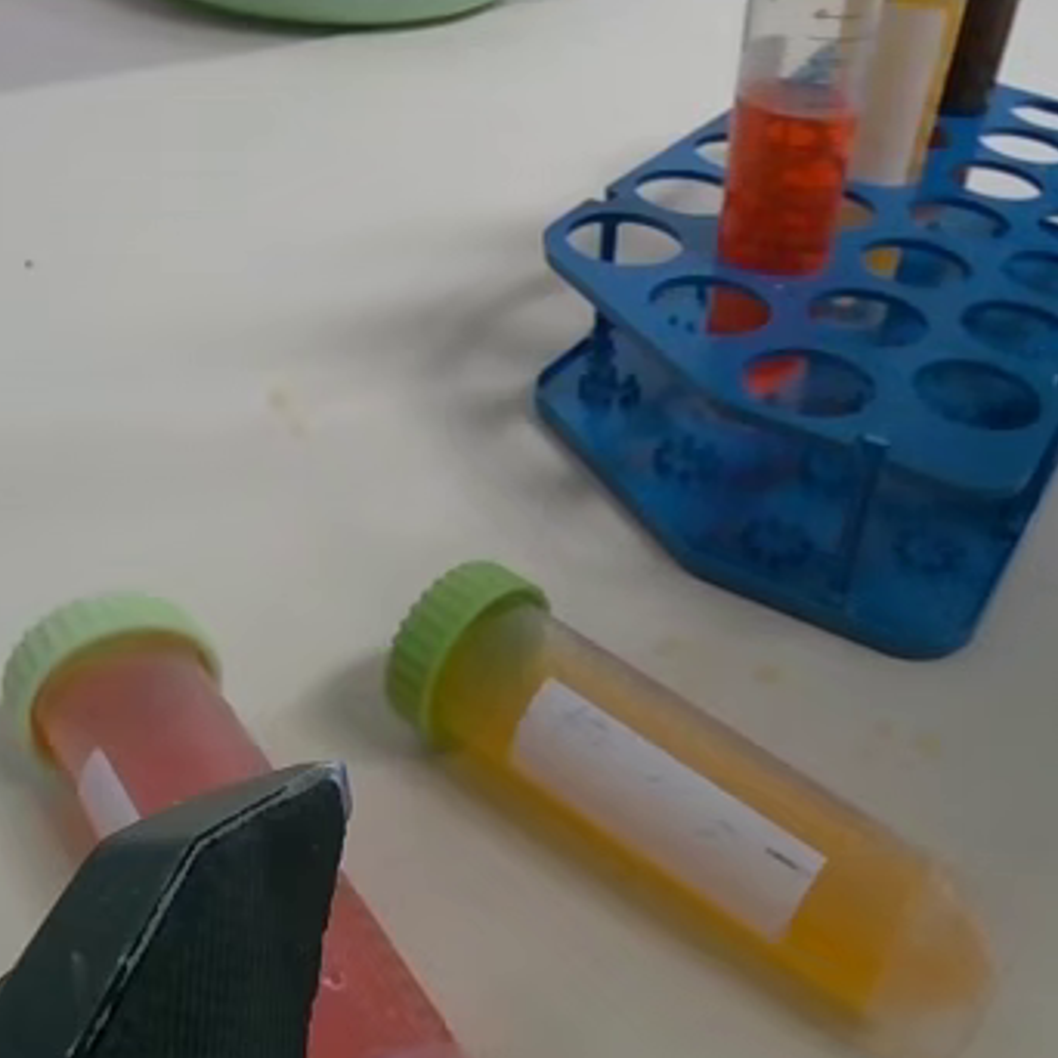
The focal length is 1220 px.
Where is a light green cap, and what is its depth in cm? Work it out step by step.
Location: (474, 589)
Opposite edges: (397, 708), (507, 570)
Span in the image = sqrt((507 - 397)**2 + (708 - 570)**2) = 176 px
Actual span ~ 3.2 cm
Depth = focal length * actual span / span in the image = 1220 * 3.2 / 176 = 22.2 cm
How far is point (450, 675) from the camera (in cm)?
21.6
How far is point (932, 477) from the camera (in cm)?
23.7
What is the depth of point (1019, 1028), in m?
0.190
